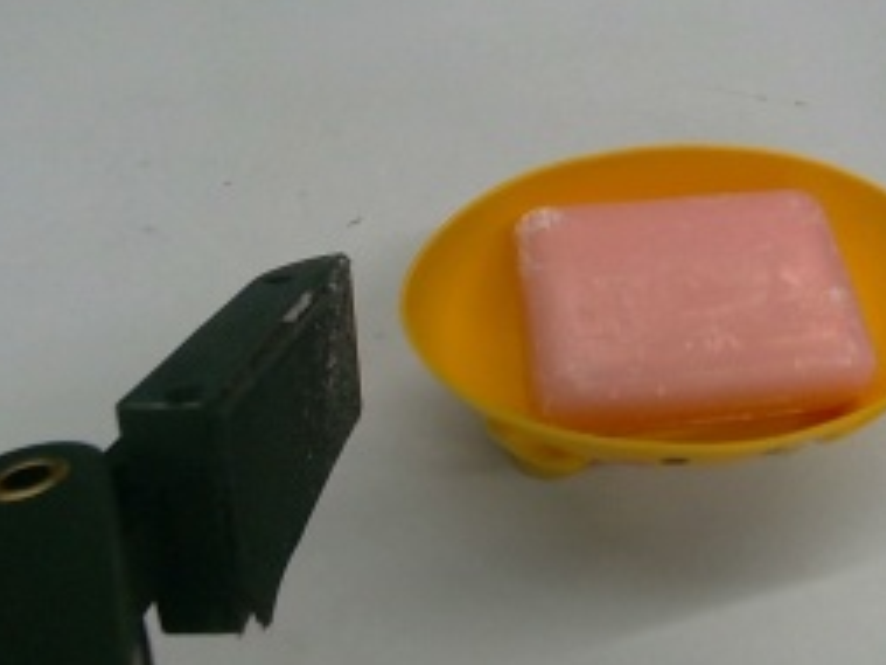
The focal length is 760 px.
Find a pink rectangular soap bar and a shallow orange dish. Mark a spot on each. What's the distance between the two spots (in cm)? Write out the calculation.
Pink rectangular soap bar: at (695, 313), depth ≈ 16.5 cm
Shallow orange dish: at (460, 292), depth ≈ 17.9 cm
Gap in the image plane ≈ 5.3 cm
Depth gap = 17.9 - 16.5 = 1.4 cm
Distance = √(gap in the image plane² + depth gap²) = √(5.3² + 1.4²) = 5.5 cm
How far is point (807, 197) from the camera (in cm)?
18.4
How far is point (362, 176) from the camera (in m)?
0.246
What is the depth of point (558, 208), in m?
0.180
